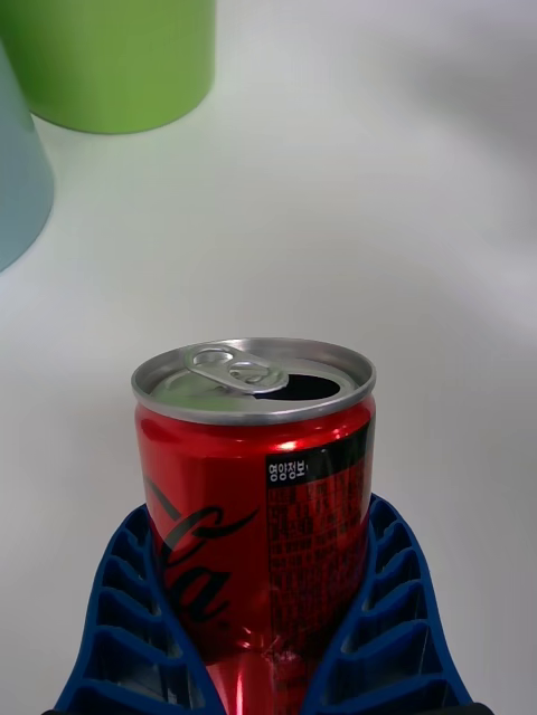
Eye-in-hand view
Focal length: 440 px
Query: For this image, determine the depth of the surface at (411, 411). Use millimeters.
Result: Roughly 239 millimeters.
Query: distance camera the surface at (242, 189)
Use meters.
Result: Roughly 0.285 meters.
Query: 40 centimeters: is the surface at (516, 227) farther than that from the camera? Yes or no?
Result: No.
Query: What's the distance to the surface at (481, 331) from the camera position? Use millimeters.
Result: Roughly 264 millimeters.
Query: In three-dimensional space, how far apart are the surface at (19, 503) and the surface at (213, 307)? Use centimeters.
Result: Roughly 13.6 centimeters.
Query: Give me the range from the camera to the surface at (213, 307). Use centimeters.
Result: Roughly 25.0 centimeters.
